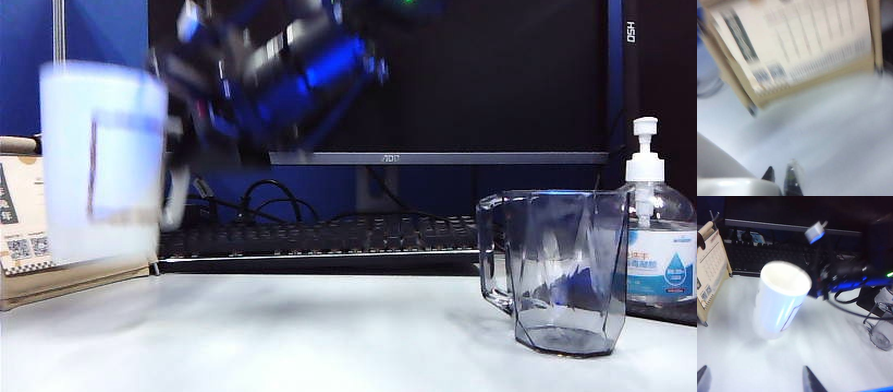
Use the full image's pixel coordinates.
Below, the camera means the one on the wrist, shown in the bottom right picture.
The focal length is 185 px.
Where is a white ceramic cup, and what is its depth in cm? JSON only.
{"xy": [780, 300], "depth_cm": 26.8}
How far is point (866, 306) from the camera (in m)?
0.591
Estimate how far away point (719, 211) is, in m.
0.653
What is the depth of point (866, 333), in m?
0.505
